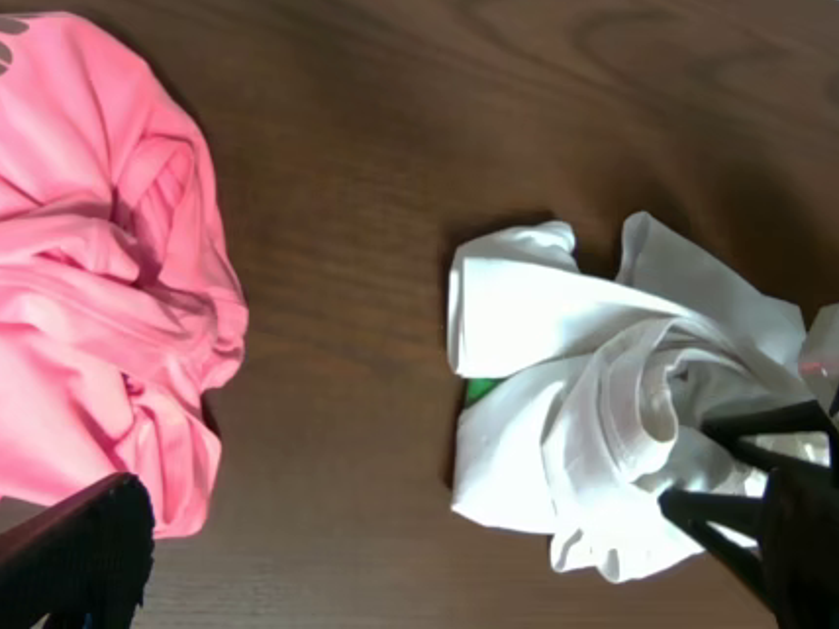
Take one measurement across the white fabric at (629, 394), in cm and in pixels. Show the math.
Real size ≈ 21.3 cm
Edge pixels: (625, 226), (634, 577)
Size in the image = √((634 − 625)² + (577 − 226)²) = 351 px
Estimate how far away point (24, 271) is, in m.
0.26
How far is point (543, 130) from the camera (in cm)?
42.6
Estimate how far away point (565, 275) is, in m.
0.34
